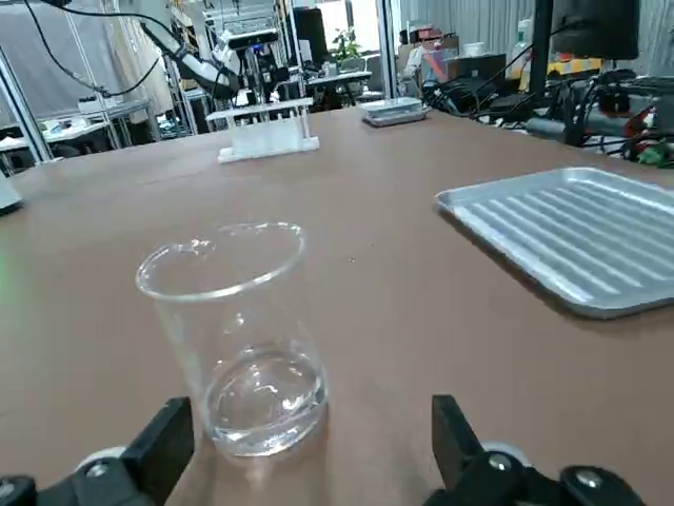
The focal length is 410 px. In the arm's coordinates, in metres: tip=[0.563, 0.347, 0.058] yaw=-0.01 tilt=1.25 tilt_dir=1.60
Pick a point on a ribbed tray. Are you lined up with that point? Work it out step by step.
Ribbed tray: at (588, 231)
Going straight down, the gripper lands at: (336, 493)
Gap right in the image: about 0.228 m
Gap up in the image: about 0.219 m
Image right, in the arm's axes = (cos(yaw), sin(yaw)) = (cos(-0.01), sin(-0.01)) = (1.000, -0.010)
Image up, in the arm's axes = (-sin(yaw), cos(yaw)) = (0.010, 1.000)
Move = gap right * image right + gap up * image up = 0.228 * (1.000, -0.010) + 0.219 * (0.010, 1.000) = (0.230, 0.217) m
New position = tip + move = (0.563, 0.347) + (0.230, 0.217) = (0.793, 0.564) m
Length of the move = sqrt(0.230^2 + 0.217^2) = 0.316 m
Lined up (within 0.02 m)? 0.316 >= 0.02, so no
